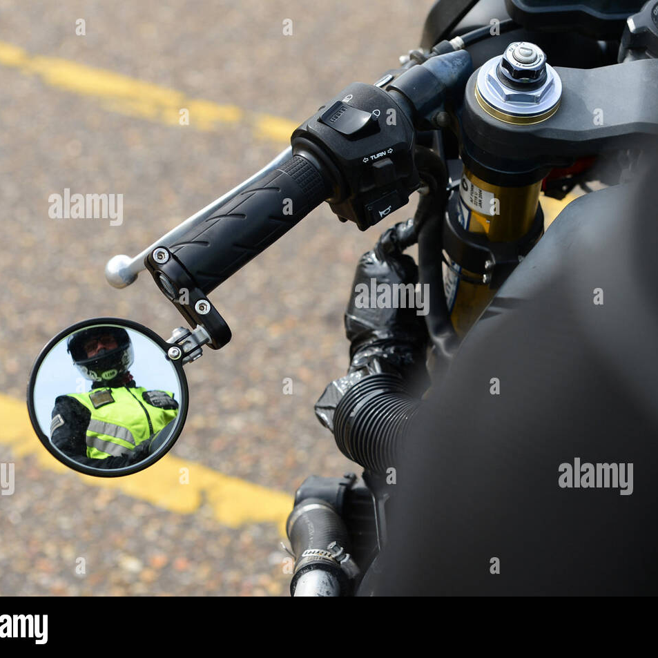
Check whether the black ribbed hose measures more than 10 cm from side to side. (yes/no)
no
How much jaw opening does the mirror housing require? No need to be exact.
I'd estimate 9 cm.
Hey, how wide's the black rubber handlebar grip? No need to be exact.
I'd estimate 3 cm.
